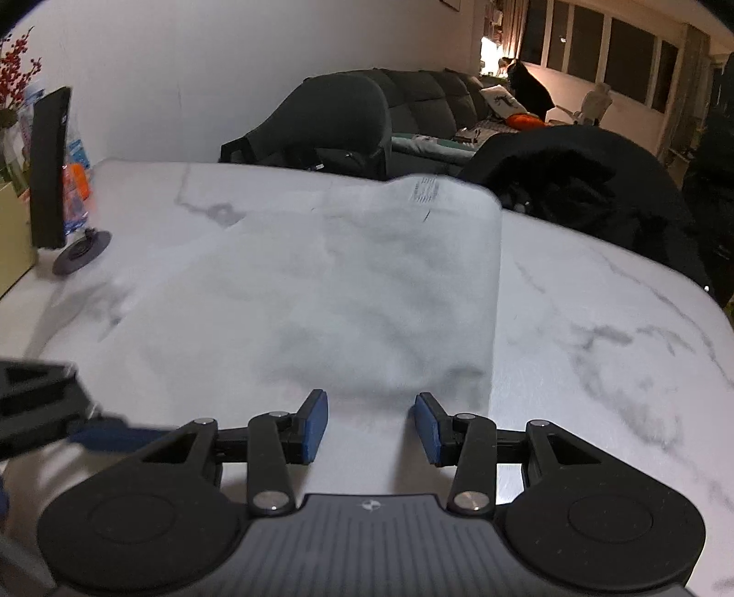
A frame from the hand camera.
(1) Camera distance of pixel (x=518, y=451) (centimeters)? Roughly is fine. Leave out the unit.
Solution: 9
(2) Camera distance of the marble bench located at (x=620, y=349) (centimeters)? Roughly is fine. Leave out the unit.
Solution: 20
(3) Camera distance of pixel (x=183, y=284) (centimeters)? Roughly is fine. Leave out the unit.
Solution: 24
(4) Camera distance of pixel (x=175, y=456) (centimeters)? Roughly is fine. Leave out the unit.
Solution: 8
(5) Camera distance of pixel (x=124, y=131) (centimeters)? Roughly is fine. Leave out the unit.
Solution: 60
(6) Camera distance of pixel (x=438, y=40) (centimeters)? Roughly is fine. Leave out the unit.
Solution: 192
